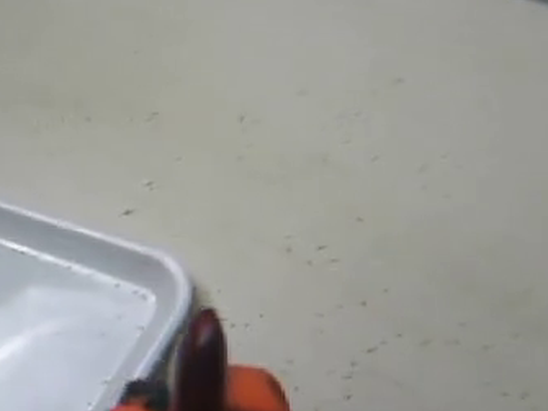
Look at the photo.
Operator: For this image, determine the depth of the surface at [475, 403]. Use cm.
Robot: 31.3
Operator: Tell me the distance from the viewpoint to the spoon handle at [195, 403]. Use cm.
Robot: 8.9
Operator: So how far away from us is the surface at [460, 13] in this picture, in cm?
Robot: 47.0
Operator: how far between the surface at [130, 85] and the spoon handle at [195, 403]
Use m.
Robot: 0.398
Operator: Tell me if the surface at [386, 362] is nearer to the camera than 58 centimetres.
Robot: Yep
